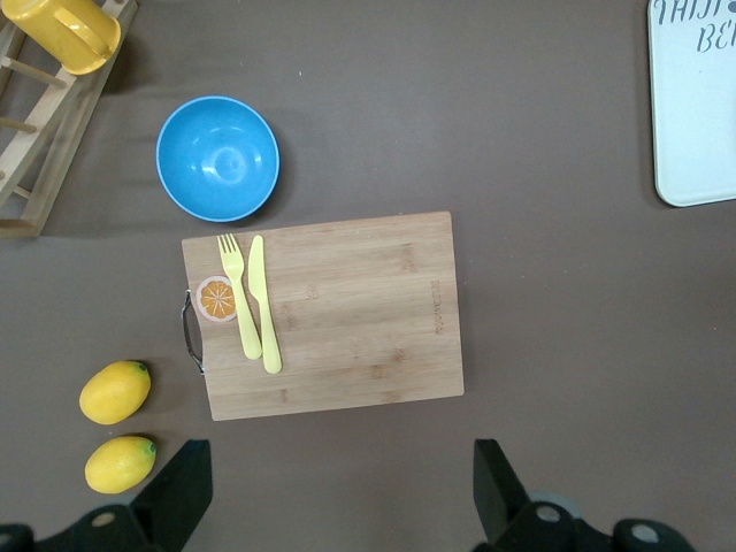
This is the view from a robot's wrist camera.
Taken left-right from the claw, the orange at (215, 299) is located 18 centimeters left.
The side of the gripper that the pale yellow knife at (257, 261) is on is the left.
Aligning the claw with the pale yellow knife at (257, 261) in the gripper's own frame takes 13 centimeters left and 5 centimeters up.
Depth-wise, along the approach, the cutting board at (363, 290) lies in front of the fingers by 39 centimeters.
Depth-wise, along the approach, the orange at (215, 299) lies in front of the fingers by 38 centimeters.
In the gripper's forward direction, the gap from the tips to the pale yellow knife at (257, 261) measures 38 centimeters.
